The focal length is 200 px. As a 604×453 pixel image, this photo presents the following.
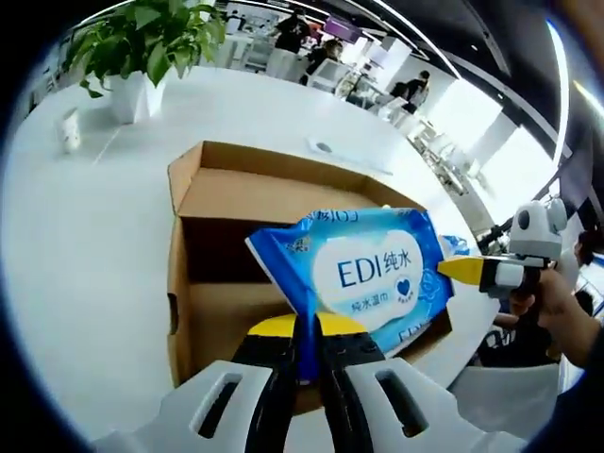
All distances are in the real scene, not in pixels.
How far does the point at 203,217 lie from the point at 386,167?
0.563 metres

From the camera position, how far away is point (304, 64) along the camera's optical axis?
2072 mm

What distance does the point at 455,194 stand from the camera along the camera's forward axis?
2.898 meters

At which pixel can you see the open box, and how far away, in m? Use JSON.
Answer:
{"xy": [226, 250], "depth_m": 0.188}

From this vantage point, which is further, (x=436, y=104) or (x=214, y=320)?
(x=436, y=104)

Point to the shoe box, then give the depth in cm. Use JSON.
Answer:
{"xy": [204, 284], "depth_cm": 19.1}

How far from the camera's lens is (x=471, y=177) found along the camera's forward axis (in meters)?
3.059

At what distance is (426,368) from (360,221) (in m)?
0.308

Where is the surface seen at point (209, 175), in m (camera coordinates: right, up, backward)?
(-0.131, 0.067, -0.234)

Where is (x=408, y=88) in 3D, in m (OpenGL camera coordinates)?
(1.726, 2.383, -2.531)

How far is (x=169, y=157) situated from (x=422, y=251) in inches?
15.10

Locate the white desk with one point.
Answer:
(84, 245)

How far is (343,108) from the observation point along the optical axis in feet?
2.609

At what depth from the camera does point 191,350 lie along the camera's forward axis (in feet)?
0.442

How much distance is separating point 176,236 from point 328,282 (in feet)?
0.379

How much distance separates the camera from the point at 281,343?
76 mm

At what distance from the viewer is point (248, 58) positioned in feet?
6.549

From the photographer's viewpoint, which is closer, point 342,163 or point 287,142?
point 287,142

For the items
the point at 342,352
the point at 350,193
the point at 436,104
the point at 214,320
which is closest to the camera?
the point at 342,352

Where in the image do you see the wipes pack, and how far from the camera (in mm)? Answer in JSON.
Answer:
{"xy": [363, 274], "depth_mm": 133}

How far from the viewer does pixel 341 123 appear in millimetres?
640
